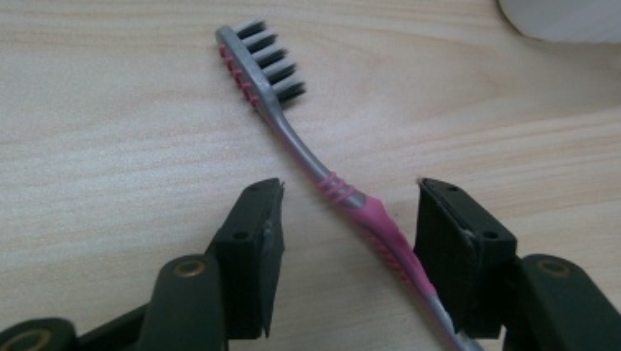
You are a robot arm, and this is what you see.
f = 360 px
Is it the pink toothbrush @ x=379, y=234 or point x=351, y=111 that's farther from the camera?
Point x=351, y=111, by depth.

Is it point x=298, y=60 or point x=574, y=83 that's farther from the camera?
Point x=574, y=83, by depth.

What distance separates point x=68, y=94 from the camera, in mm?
Estimated at 107 millimeters.

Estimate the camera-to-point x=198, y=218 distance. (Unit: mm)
Its depth is about 111 millimeters.

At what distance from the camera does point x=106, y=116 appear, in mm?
Estimated at 109 millimeters.

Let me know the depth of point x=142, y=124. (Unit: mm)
Around 111 millimeters.

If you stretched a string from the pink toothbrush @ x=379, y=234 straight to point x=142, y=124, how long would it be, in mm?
I'd say 80 millimeters.

